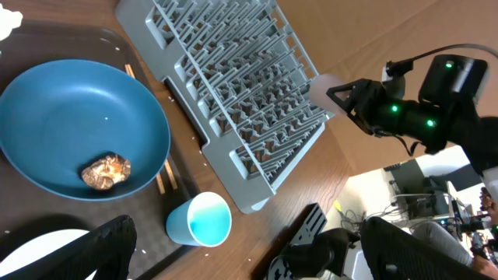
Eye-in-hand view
The forward distance from the fingertips along the gripper's axis to the light-blue cup seen at (199, 221) is 9.4 inches.
The lateral offset of the light-blue cup seen at (199, 221) from the gripper fingertips is 3.3 inches to the left.
